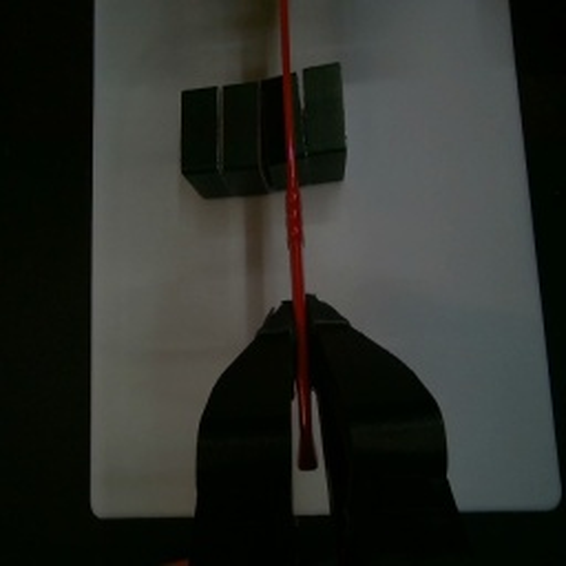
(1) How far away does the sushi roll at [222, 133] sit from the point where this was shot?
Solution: 16.1 centimetres
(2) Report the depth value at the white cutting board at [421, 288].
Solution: 17.8 centimetres
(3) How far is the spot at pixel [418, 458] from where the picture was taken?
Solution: 7.1 centimetres
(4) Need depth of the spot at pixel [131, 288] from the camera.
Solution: 19.3 centimetres
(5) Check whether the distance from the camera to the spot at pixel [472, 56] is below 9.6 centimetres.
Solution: No
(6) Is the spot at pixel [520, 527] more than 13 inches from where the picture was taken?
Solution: No
